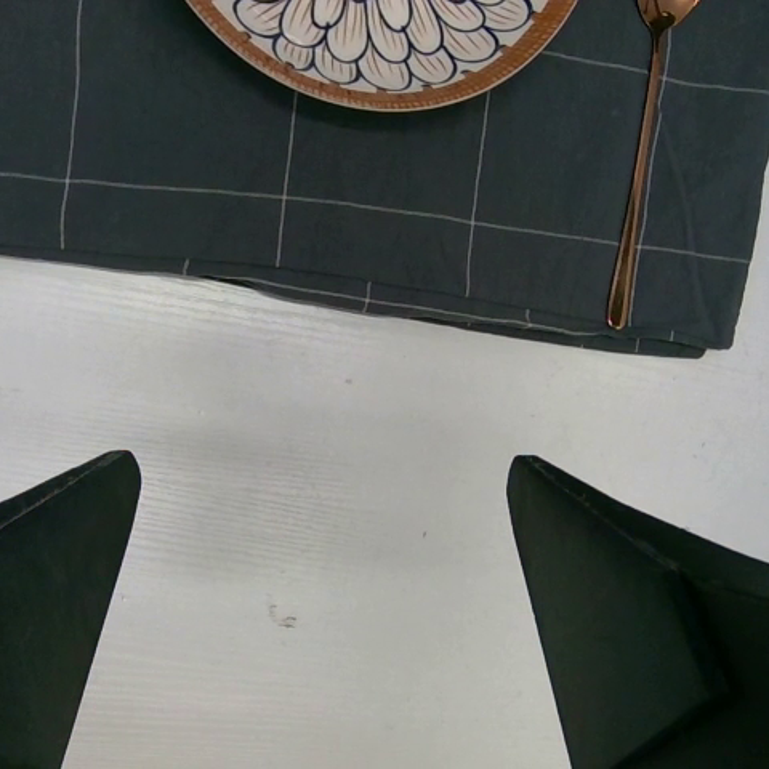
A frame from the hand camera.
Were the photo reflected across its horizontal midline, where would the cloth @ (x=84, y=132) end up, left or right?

left

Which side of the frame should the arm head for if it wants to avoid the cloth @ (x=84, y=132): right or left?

right

